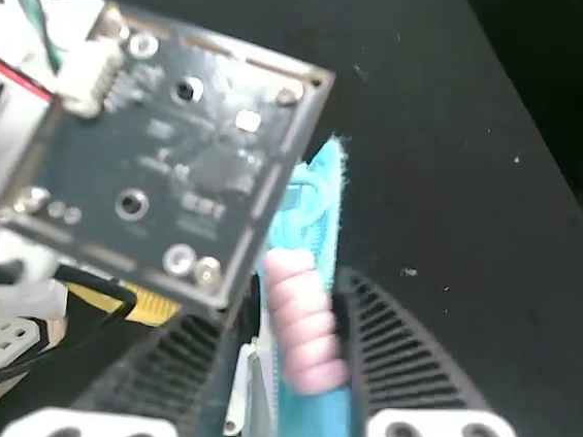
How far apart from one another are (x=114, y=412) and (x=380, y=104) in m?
0.406

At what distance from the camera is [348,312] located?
0.357 feet

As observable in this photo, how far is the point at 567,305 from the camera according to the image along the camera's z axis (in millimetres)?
427

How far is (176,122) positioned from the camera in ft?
0.248

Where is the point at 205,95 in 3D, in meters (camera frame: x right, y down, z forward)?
(-0.014, -0.020, 0.076)

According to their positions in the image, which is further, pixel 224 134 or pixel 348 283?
pixel 348 283

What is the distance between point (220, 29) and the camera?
41.4 cm

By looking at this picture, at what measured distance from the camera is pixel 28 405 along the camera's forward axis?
27.6cm

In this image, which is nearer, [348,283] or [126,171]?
[126,171]

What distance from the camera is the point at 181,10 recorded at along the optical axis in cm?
40.8

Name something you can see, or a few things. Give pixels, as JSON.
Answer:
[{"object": "pouch", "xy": [322, 196]}]

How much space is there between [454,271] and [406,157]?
4.37 inches

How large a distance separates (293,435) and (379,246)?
0.289 meters

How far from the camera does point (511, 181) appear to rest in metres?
0.460

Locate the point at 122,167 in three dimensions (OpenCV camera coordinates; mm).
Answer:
(-27, -8, 76)

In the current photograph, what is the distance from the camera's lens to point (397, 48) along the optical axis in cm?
47.7

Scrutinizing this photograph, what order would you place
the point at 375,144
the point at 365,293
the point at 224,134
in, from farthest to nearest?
the point at 375,144
the point at 365,293
the point at 224,134

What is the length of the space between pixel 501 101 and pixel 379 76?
0.481 ft
